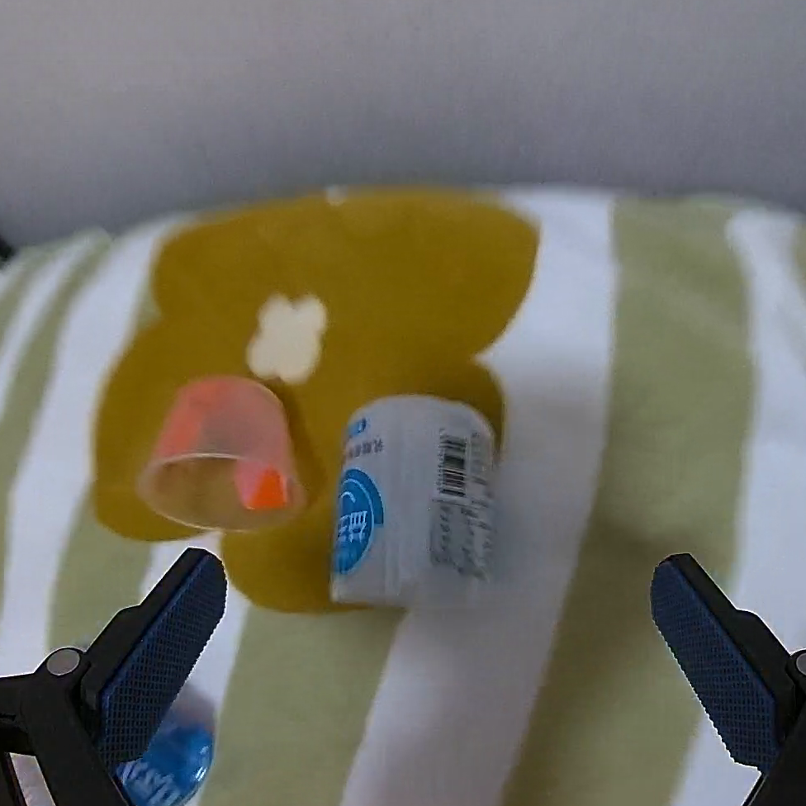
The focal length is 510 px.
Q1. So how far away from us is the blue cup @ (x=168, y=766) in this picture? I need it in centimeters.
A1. 18.3 centimeters

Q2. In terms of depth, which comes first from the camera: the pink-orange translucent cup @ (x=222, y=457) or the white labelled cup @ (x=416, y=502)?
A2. The white labelled cup

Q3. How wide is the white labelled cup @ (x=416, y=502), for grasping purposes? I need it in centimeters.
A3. 5.4 centimeters

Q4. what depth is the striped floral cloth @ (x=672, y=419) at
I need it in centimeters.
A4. 21.4 centimeters

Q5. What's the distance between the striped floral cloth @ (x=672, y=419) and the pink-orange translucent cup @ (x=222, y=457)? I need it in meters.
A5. 0.204 meters

